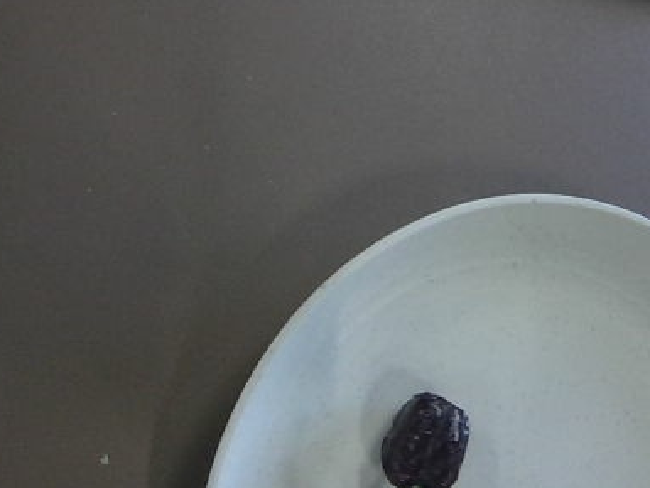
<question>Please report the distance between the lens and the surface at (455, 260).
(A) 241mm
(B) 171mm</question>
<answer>A</answer>
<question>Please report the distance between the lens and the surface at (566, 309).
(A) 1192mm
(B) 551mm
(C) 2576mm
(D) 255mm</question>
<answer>D</answer>
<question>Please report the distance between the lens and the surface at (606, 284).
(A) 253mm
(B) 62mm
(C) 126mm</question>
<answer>A</answer>
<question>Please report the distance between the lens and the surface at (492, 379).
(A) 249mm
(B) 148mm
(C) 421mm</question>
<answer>A</answer>
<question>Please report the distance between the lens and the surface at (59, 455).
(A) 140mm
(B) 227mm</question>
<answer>B</answer>
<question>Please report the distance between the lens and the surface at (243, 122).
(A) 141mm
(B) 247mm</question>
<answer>B</answer>
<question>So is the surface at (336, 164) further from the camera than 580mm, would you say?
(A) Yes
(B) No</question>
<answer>B</answer>
